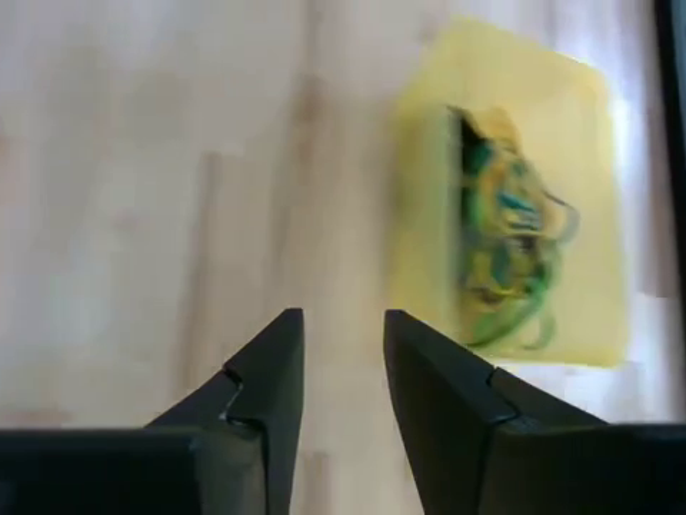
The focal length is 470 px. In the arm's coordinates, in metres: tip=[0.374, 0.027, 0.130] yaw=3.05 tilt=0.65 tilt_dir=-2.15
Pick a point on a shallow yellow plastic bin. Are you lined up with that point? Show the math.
Shallow yellow plastic bin: at (489, 72)
Going straight down, the gripper lands at: (237, 344)
Error right in the picture ≈ 0.139 m
Error up in the picture ≈ 0.162 m
Picture right, in the arm's axes = (cos(yaw), sin(yaw)) = (cos(3.05), sin(3.05)) = (-0.996, 0.091)
Picture up, in the arm's axes = (-sin(yaw), cos(yaw)) = (-0.091, -0.996)
Move = error right × picture right + error up × picture up = 0.139 × (-0.996, 0.091) + 0.162 × (-0.091, -0.996) = (-0.153, -0.149) m
Target = tip + move = (0.374, 0.027) + (-0.153, -0.149) = (0.221, -0.122) m
Length of the move = √((-0.153)² + (-0.149)²) = 0.214 m
Lined up (within 0.02 m)? 0.214 ≥ 0.02, so no
